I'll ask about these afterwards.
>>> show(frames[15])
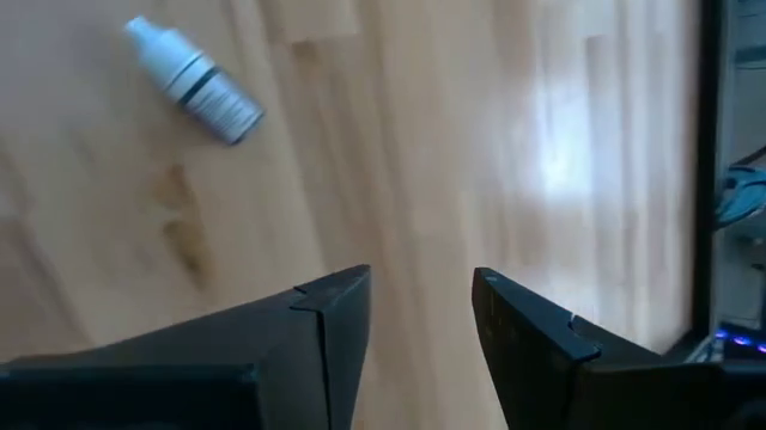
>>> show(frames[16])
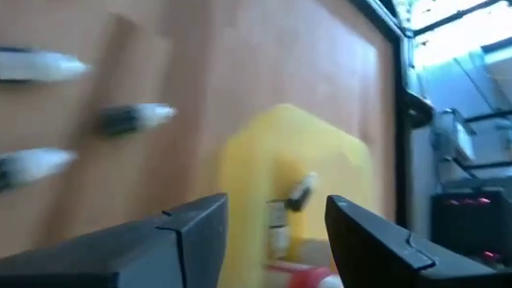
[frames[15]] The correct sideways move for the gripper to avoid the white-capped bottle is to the right.
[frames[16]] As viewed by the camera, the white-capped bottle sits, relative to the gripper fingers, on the left.
